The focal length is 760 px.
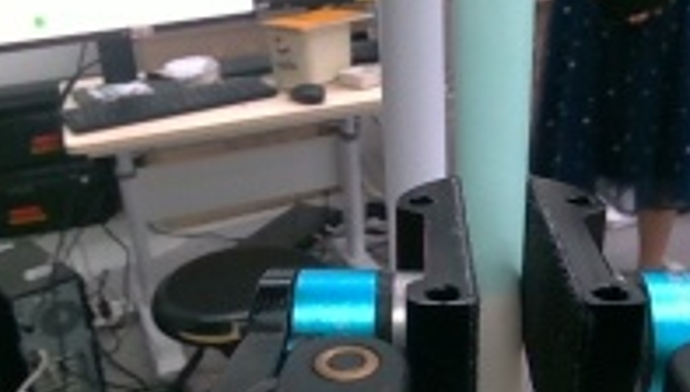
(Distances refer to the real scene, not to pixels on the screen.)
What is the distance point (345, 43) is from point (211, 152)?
1.611 feet

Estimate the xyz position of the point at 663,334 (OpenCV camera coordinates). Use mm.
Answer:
(33, 14, 75)

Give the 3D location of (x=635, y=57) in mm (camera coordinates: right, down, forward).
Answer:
(667, -317, 1689)

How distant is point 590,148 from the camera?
1.821m

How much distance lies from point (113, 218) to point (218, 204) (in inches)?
34.48

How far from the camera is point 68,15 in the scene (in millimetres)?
1634

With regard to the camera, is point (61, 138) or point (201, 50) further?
point (61, 138)

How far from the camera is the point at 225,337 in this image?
3.929ft

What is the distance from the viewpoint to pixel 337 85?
1738 millimetres

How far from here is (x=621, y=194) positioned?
1.816 meters

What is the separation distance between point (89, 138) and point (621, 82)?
3.825ft

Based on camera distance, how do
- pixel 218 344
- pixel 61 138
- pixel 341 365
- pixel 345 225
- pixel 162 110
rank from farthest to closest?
pixel 61 138 > pixel 345 225 > pixel 162 110 > pixel 218 344 > pixel 341 365

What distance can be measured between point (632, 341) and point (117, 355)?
79.45 inches

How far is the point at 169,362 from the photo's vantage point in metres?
1.822

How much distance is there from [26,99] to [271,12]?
3.819 feet

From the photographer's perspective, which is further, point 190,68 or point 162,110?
point 190,68

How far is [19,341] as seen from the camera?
5.192ft

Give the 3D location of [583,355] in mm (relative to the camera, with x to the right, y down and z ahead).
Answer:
(24, 16, 74)

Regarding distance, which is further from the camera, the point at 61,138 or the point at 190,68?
the point at 61,138

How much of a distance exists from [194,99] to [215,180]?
430 millimetres

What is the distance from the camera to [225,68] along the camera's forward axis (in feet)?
6.342

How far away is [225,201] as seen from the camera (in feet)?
6.852

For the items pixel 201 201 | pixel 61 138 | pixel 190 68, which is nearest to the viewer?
pixel 190 68
